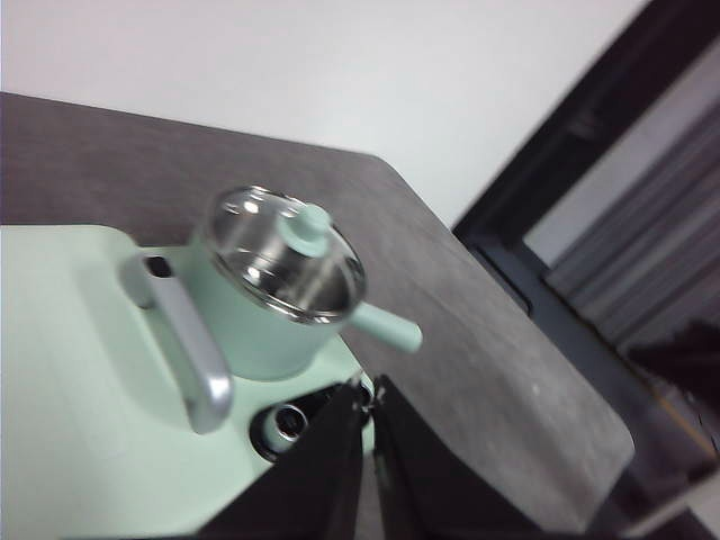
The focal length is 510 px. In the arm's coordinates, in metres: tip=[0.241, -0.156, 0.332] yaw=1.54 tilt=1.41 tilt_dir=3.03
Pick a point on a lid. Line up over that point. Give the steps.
Lid: at (276, 244)
Where the gripper would land: below the image
Gap right in the image ≈ -0.016 m
Gap up in the image ≈ 0.285 m
Image right, in the arm's axes = (cos(yaw), sin(yaw)) = (cos(1.54), sin(1.54)) = (0.031, 1.000)
Image up, in the arm's axes = (-sin(yaw), cos(yaw)) = (-1.000, 0.031)
Move = gap right * image right + gap up * image up = -0.016 * (0.031, 1.000) + 0.285 * (-1.000, 0.031) = (-0.285, -0.007) m
New position = tip + move = (0.241, -0.156) + (-0.285, -0.007) = (-0.044, -0.163) m
Distance to move = sqrt((-0.285)^2 + (-0.007)^2) = 0.285 m
Lined up before the move (within 0.02 m)? 0.285 >= 0.02, so no
